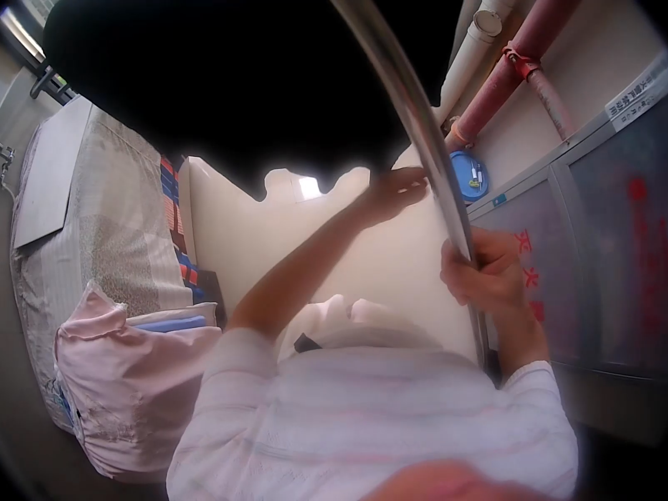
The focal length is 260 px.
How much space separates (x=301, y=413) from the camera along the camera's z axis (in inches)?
7.10

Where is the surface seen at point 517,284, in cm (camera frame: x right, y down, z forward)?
(16.0, 3.1, 18.1)

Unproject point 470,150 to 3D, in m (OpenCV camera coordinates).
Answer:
(0.663, -0.474, 1.044)

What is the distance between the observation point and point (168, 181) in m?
0.930

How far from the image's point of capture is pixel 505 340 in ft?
0.752

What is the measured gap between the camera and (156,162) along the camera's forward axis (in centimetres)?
82.8

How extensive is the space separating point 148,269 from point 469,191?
4.167ft

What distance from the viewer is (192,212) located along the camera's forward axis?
1.194m

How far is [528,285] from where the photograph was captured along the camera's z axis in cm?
71.2

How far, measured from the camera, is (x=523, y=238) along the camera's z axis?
0.704 metres

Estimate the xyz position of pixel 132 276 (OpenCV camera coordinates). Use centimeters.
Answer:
(-54.4, 7.5, 53.8)

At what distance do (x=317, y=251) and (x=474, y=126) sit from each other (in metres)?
1.006

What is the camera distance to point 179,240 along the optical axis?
3.000 ft

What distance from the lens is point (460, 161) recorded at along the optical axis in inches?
41.14
